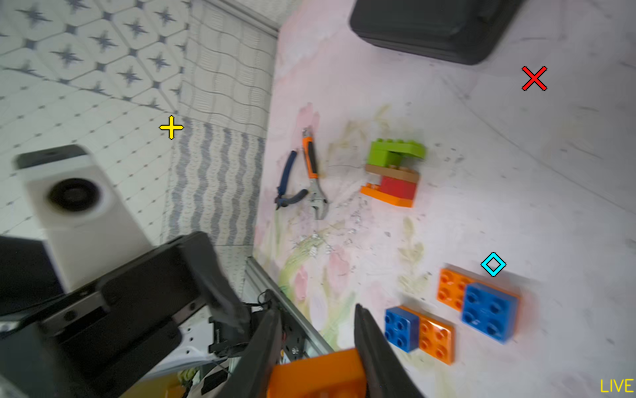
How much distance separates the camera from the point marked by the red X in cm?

19.2

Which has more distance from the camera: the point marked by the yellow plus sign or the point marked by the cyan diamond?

point marked by the yellow plus sign

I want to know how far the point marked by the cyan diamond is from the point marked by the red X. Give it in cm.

15.5

